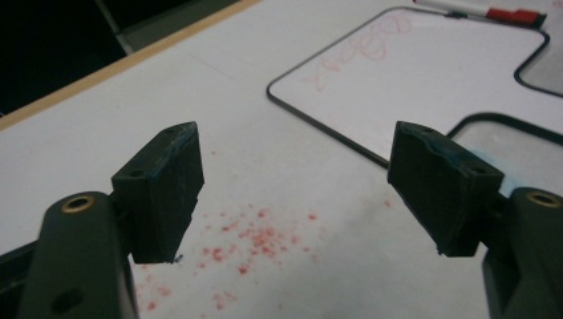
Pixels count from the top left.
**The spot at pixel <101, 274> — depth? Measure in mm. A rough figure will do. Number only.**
52

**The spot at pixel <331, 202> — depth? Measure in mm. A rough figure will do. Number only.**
181

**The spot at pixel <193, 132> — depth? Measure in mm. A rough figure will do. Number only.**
103

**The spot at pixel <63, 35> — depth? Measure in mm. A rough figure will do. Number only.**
1315

